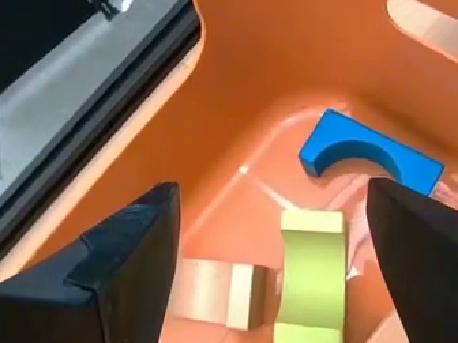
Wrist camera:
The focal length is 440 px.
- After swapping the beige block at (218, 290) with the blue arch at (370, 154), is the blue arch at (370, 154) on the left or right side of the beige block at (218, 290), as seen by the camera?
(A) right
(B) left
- B
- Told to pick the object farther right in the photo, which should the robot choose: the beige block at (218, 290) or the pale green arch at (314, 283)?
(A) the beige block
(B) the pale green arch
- B
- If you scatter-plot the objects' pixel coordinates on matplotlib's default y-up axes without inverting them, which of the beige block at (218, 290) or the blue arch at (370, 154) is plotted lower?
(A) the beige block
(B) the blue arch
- B
